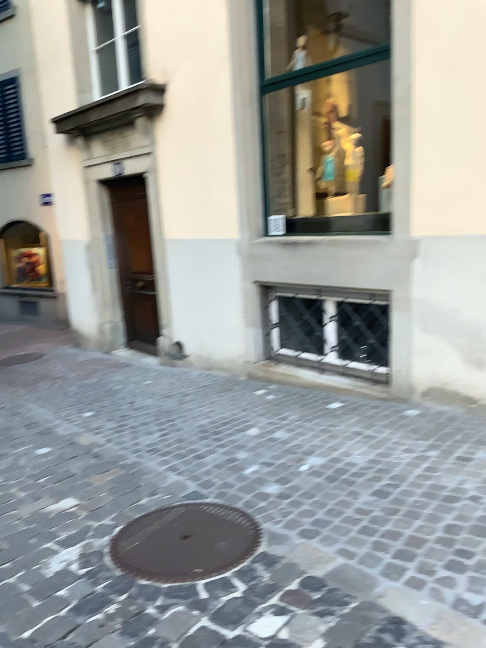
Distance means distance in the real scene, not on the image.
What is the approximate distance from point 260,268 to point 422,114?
1.94 metres

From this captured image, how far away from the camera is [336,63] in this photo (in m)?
4.28

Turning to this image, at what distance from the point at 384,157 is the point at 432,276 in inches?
37.8

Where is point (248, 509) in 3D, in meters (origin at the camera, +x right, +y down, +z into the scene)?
(0.03, 1.02, 2.87)

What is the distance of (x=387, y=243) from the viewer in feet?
13.1

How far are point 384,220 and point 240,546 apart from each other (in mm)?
2614

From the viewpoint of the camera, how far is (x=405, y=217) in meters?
3.83

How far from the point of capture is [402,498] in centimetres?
276

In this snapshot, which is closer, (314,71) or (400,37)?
(400,37)

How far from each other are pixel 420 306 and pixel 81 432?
9.17 ft

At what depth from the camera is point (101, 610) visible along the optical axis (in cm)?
211

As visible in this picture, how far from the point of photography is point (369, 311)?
14.1 ft

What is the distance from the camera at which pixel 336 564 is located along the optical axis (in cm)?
230

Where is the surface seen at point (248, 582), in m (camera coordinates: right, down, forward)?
(0.03, 1.10, 2.23)

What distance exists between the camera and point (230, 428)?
162 inches

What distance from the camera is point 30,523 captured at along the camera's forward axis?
2881 millimetres

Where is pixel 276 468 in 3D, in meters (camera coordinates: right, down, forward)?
(0.21, 0.93, 3.31)

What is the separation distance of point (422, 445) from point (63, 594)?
221 cm

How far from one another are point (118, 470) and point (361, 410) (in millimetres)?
1868

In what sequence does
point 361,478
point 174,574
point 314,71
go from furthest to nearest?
point 314,71, point 361,478, point 174,574

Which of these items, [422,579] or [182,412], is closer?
[422,579]

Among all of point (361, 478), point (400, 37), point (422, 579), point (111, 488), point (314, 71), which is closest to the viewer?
point (422, 579)
